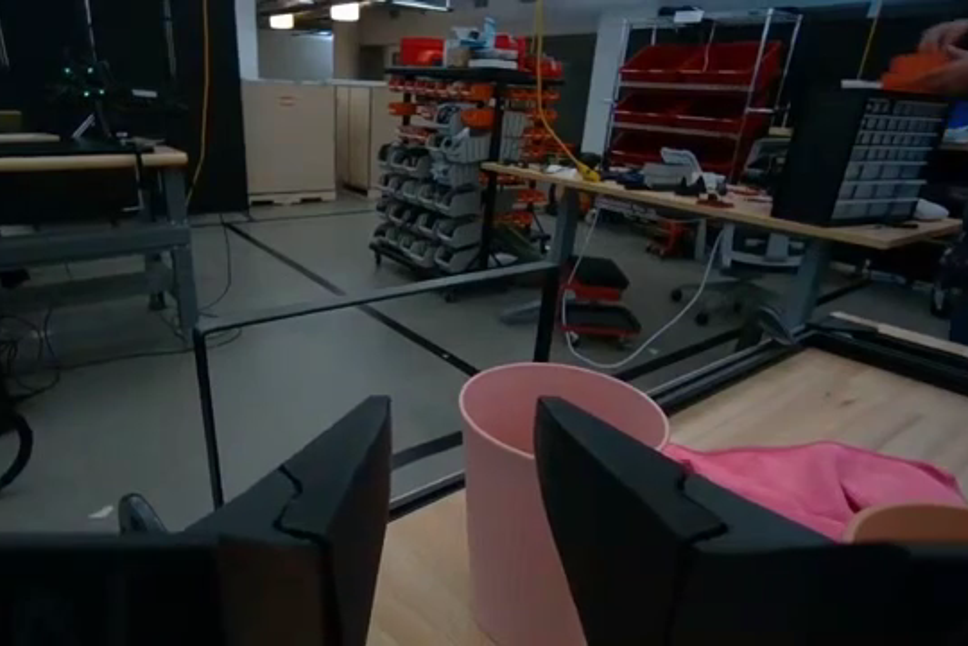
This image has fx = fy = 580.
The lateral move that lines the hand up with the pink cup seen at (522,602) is 1.2 in to the right.
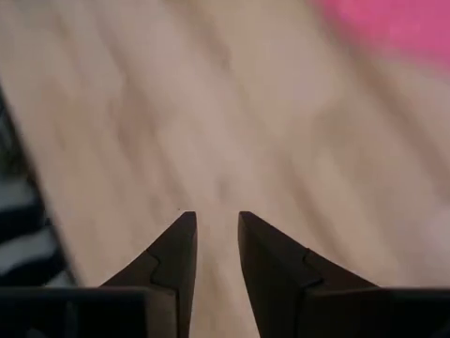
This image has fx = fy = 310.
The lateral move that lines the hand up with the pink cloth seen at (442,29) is 9.9 in to the right.
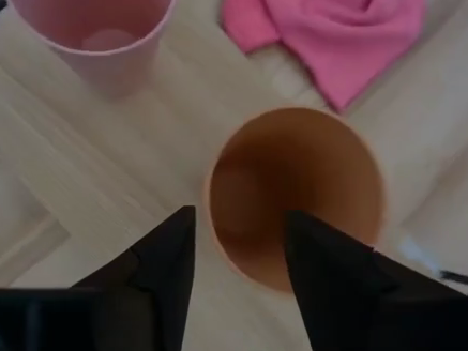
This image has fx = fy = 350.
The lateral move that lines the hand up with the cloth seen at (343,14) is 4.6 in to the right.
